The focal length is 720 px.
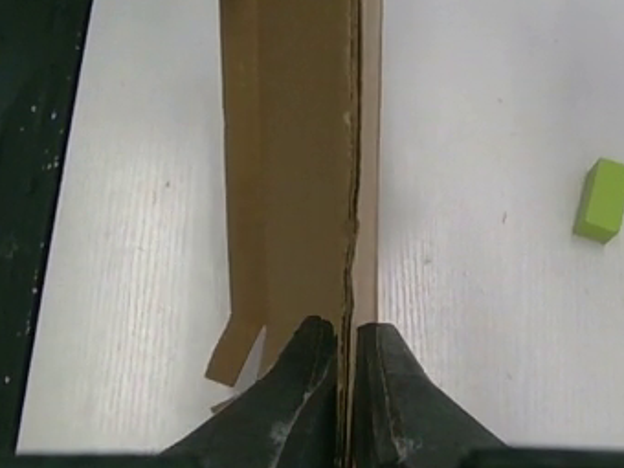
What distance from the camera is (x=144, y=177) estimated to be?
0.498 metres

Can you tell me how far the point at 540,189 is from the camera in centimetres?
49.7

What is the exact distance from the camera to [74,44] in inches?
20.81

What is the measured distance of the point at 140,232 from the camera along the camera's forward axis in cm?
48.6

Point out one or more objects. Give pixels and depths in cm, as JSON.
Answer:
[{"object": "cardboard", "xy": [301, 90], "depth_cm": 28.6}]

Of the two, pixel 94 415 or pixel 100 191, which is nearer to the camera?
pixel 94 415

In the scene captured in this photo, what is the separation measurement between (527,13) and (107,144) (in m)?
0.324

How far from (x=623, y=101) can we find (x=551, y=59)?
6.1cm

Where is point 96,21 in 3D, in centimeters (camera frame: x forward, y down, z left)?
(53.6, -15.5, 15.6)

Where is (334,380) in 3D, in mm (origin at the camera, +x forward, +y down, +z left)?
(109, 22, -4)

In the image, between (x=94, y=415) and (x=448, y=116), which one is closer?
(x=94, y=415)

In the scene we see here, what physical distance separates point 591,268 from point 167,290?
11.20 inches

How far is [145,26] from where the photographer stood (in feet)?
1.756

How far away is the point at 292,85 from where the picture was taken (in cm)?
29.2

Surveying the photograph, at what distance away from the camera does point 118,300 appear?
472 millimetres

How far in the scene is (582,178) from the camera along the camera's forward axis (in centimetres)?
50.1

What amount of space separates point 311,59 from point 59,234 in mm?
274
